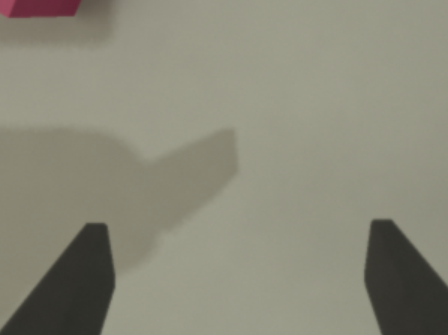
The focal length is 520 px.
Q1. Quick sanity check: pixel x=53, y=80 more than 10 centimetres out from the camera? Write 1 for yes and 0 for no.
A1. 1

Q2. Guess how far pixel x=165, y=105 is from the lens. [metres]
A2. 0.185 metres

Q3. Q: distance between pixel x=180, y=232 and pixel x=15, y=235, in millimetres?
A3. 67 millimetres

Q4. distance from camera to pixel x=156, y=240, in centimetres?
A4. 20.1 centimetres

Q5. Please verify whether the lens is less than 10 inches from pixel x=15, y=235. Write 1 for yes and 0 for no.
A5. 1

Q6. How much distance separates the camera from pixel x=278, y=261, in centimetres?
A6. 19.7 centimetres

